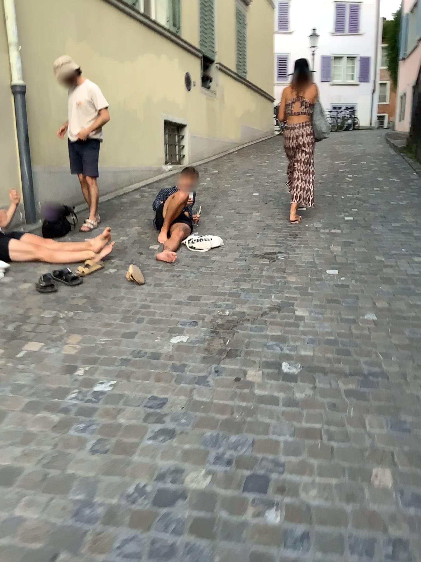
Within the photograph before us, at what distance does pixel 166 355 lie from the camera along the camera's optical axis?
247 cm

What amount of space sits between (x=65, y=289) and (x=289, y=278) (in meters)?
1.64

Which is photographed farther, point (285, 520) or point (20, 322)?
point (20, 322)

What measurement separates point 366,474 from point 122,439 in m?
0.93

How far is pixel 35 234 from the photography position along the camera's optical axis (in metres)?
4.27

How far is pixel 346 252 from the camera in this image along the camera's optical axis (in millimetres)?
4039

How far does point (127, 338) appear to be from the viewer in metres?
2.65

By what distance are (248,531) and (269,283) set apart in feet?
6.99

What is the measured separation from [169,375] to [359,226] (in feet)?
10.4

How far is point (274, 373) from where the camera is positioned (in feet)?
7.59

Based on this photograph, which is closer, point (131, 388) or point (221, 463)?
point (221, 463)

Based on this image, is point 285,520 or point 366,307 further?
point 366,307

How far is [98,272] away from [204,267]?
2.75ft

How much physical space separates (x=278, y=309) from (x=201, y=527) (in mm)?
1700

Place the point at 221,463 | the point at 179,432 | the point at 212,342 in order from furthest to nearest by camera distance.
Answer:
1. the point at 212,342
2. the point at 179,432
3. the point at 221,463

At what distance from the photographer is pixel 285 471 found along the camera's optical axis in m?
1.69

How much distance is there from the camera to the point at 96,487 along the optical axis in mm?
1629

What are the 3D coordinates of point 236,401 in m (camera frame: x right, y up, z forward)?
(0.12, -0.57, 2.10)

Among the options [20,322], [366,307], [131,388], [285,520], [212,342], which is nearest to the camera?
[285,520]

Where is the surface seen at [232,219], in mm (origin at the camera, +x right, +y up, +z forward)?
(238, 577, 4867)

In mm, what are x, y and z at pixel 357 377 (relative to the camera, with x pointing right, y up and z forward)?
(718, -499, 2264)

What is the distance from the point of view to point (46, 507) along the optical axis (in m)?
1.55

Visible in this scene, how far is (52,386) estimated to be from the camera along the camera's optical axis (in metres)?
2.20
